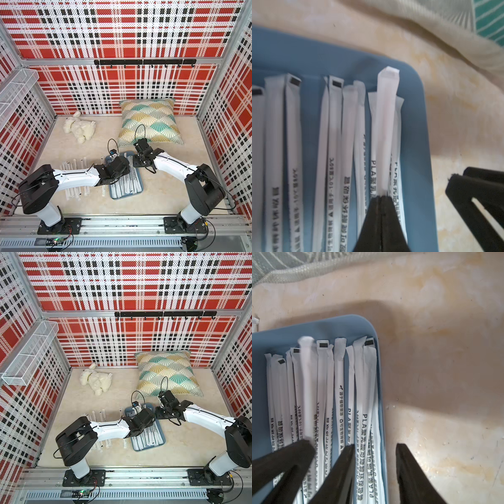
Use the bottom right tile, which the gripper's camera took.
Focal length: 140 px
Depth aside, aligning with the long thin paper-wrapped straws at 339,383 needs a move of 1.6 inches to the left and 0.2 inches up.
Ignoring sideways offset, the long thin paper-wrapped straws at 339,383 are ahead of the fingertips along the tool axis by 3.4 inches.
